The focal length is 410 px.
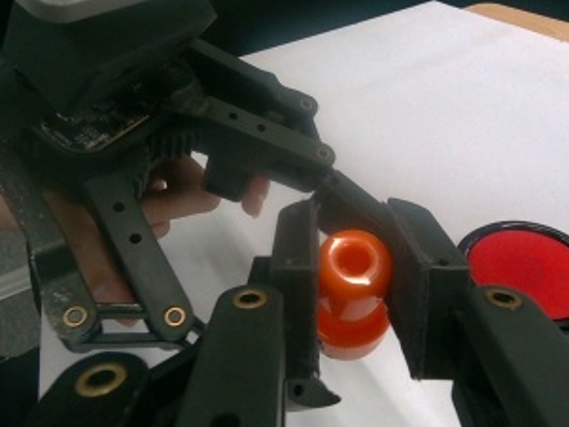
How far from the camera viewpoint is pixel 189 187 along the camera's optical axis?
0.574 ft

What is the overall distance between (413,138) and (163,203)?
0.679ft

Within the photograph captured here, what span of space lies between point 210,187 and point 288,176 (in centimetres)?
3.4

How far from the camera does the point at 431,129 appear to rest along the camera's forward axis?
12.30 inches

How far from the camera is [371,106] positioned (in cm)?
35.2

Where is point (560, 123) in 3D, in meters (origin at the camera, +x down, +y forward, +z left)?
(-0.068, 0.292, -0.208)

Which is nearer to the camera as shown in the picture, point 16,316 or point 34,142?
point 34,142

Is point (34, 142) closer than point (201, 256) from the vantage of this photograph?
Yes

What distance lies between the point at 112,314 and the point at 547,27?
56.2 centimetres

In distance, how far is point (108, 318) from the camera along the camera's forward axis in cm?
10.3

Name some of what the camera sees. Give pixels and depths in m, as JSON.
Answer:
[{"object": "orange stamp", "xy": [352, 297], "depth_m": 0.089}]

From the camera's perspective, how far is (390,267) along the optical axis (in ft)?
0.296

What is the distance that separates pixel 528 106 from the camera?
1.033ft

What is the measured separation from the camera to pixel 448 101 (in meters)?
0.340

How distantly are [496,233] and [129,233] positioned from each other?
0.182 meters

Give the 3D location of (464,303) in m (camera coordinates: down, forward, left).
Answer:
(0.016, 0.072, -0.032)

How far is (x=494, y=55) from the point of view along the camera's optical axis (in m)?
0.390

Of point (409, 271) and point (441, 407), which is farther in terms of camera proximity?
point (441, 407)
